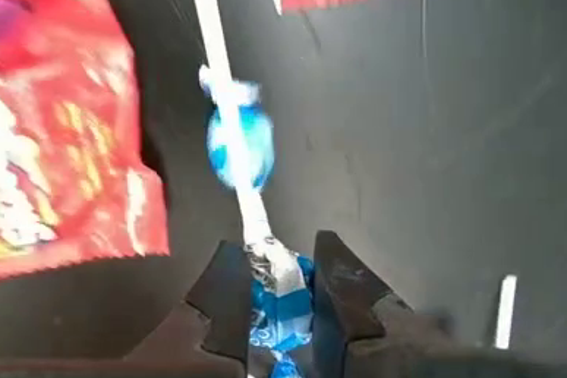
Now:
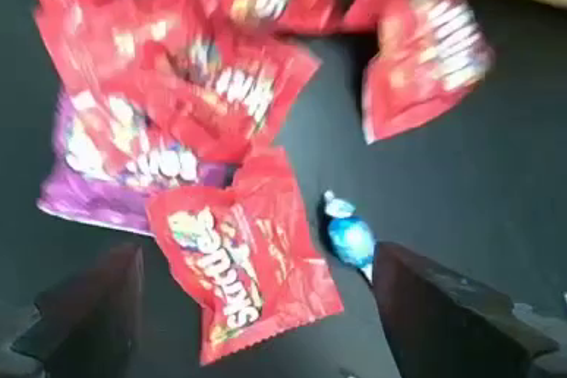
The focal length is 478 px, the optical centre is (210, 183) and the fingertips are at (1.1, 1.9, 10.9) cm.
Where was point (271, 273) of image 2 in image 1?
[74, 184]
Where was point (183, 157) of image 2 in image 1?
out of view
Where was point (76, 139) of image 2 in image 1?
out of view
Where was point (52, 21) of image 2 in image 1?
out of view
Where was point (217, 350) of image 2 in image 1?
out of view
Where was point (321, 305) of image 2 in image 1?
[147, 238]
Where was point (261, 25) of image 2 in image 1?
out of view
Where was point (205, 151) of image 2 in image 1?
out of view
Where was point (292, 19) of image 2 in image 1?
out of view
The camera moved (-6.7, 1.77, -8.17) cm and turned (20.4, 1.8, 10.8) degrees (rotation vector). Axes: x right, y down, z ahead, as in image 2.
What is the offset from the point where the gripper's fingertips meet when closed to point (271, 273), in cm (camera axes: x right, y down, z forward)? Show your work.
In image 1: (74, 184)
Lens distortion: small
Without the rotation = (74, 184) rotated by (-20.4, -1.8, -10.8) degrees = (66, 392)
Disparity in x = 66 - 271 = -205 px
Pixels from centre = 66 - 210 = -144 px
Depth = (focal length * move right - pixels from centre * move ahead) / disparity = (478 * (-6.7) - (-144) * (-8.17)) / (-205) = (-3202.6 - 1176.48) / (-205) = -4379.08 / (-205) = 21.4 cm
Right of the camera = (x - centre x) * depth / focal length = (271 - 210) * 21.4 / 478 = 2.7 cm
Down from the camera = (y - centre y) * depth / focal length = (273 - 183) * 21.4 / 478 = 4.0 cm
From the fingertips = (right, down, depth) - fingertips = (2.7, 4.0, 21.4) - (1.1, 1.9, 10.9) = (1.6, 2.1, 10.5) cm
Would closing now pinch that exact spot? no
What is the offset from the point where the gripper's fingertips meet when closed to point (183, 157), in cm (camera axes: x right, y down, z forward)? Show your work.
In image 1: out of view, so can't triangulate
Depth by eye ~ 21.3 cm
Right of the camera = (x - centre x) * depth / focal length = (183 - 210) * 21.3 / 478 = -1.2 cm
Down from the camera = (y - centre y) * depth / focal length = (157 - 183) * 21.3 / 478 = -1.2 cm
From the fingertips = (right, down, depth) - fingertips = (-1.2, -1.2, 21.3) - (1.1, 1.9, 10.9) = (-2.3, -3.1, 10.4) cm
Would closing now pinch that exact spot? no
